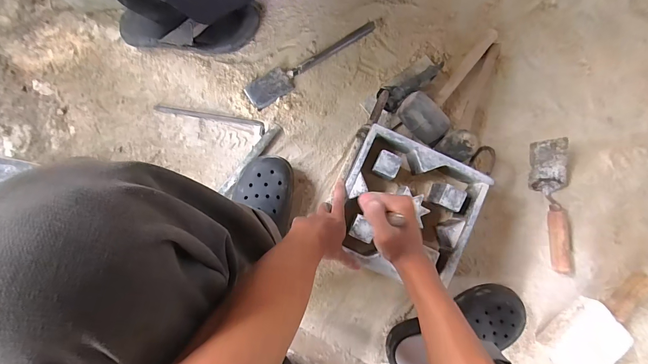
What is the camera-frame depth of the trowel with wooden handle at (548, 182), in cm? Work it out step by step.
Edges: (550, 139), (555, 271)
True size parallel to the image plane ≈ 26.9 cm
Apparent size = √((555 - 550)² + (271 - 139)²) = 132 px
Focal length ≈ 320 px
Depth = focal length × true size / apparent size = 320 × 26.9 / 132 = 65.2 cm
